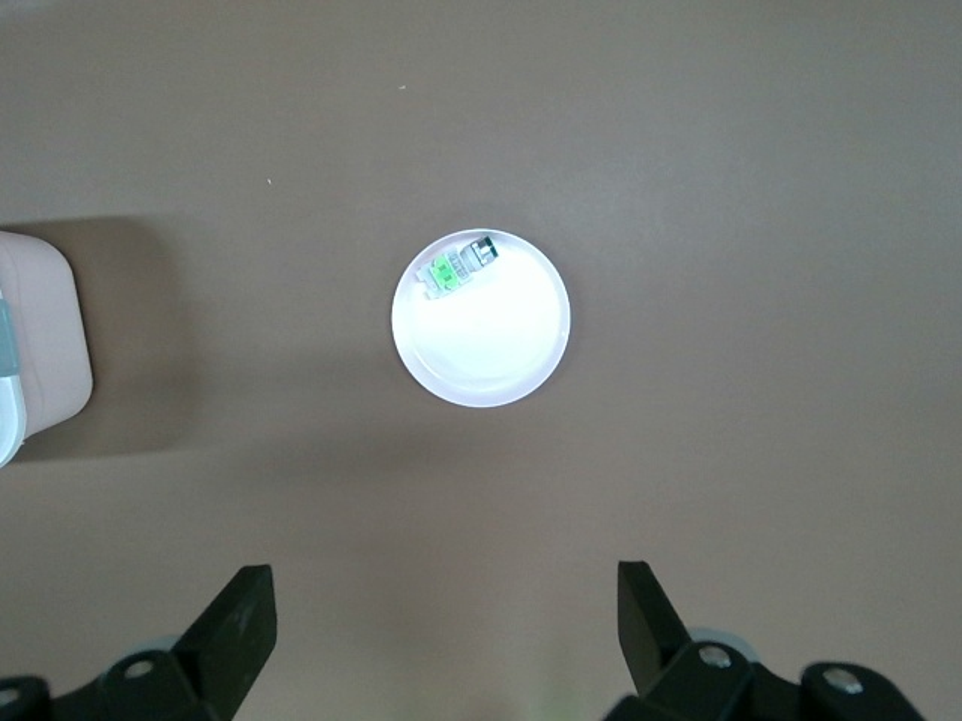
Prompt: Set the gripper width for the small green-and-silver component at x=448, y=271: how wide is it?
a: 1.8 cm
b: 1.3 cm
c: 3.7 cm
d: 2.6 cm
Response: c

Prompt: Give an estimate of the overall length of the small green-and-silver component at x=448, y=271.
a: 5.6 cm
b: 2.9 cm
c: 4.0 cm
d: 7.9 cm
Response: d

